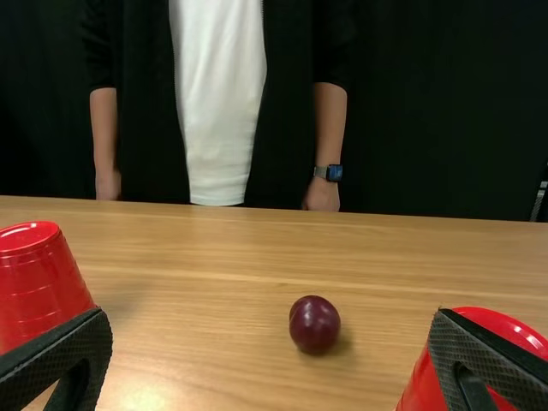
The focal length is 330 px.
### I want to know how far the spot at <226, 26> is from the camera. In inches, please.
The camera is separated from the spot at <226, 26> by 22.7 inches.

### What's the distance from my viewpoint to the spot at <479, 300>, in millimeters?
The spot at <479, 300> has a depth from the camera of 394 millimeters.

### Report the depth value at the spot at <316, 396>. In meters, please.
From the viewpoint of this photo, the spot at <316, 396> is 0.279 meters away.

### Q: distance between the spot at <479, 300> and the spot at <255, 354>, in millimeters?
A string stretched from the spot at <479, 300> to the spot at <255, 354> would measure 278 millimeters.

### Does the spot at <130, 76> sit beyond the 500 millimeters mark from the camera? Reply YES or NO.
YES.

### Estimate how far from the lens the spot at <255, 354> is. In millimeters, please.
The estimated depth of the spot at <255, 354> from the camera is 320 millimeters.

